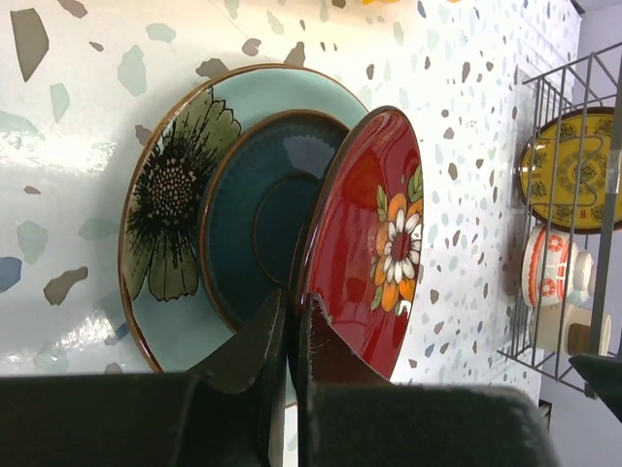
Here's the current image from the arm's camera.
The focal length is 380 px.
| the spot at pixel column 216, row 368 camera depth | 0.075 m. |
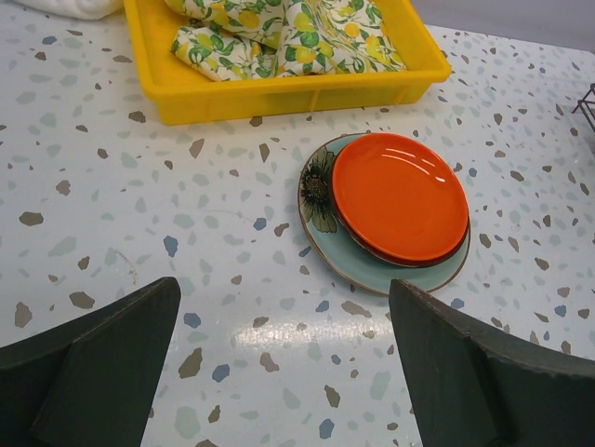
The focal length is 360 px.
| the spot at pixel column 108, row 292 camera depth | 0.309 m. |
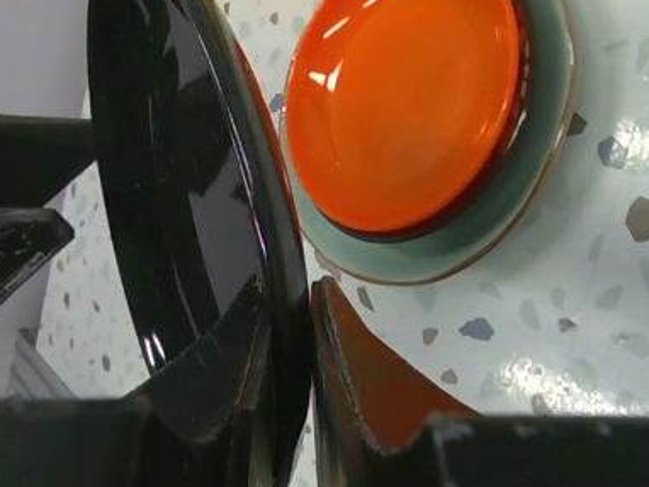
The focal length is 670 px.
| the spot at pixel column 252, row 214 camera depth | 0.111 m. |
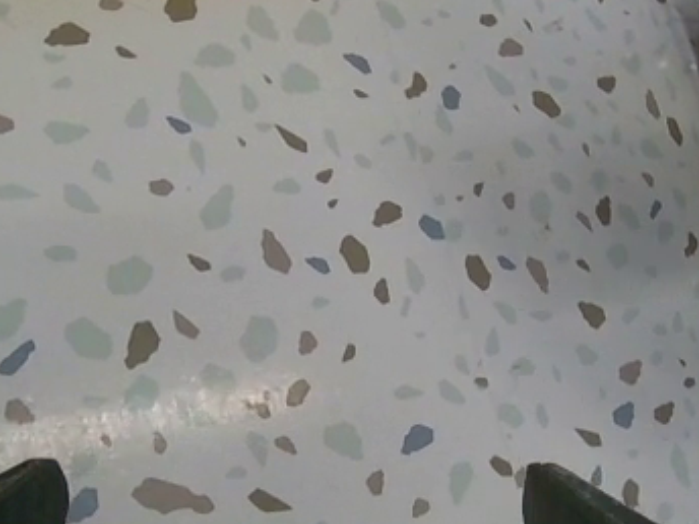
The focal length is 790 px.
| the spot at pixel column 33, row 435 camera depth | 0.271 m. |
